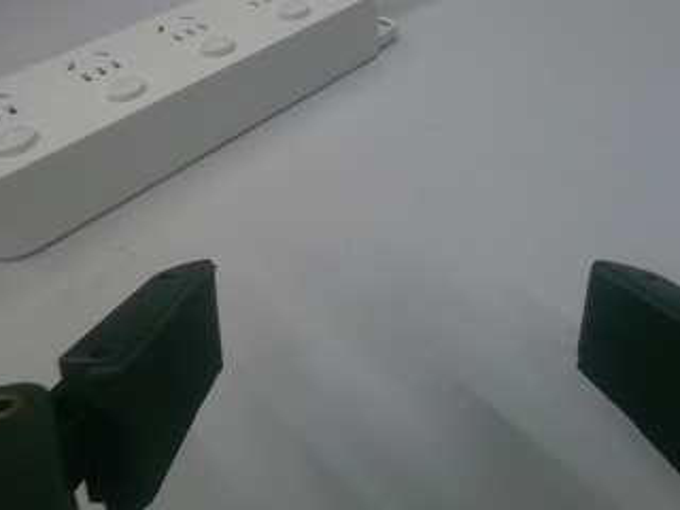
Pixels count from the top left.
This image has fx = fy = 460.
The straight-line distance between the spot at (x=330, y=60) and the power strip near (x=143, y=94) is 9.0 cm.
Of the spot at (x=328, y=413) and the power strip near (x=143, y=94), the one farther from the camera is the power strip near (x=143, y=94).
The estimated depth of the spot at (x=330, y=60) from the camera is 22.1 cm.
